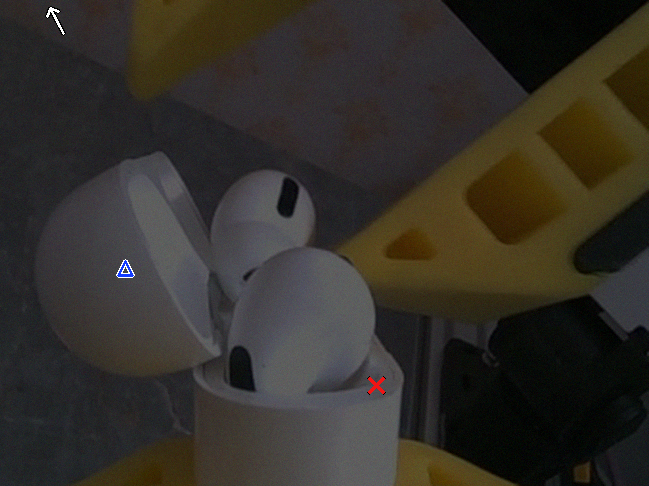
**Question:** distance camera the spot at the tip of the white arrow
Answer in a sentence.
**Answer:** It's about 71.6 cm away.

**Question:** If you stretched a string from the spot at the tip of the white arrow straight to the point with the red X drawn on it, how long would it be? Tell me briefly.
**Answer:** Around 74.0 cm.

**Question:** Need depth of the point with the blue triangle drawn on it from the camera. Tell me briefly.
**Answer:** Depth: 6.4 cm.

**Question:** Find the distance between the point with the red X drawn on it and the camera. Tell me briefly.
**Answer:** 7.3 cm from the camera.

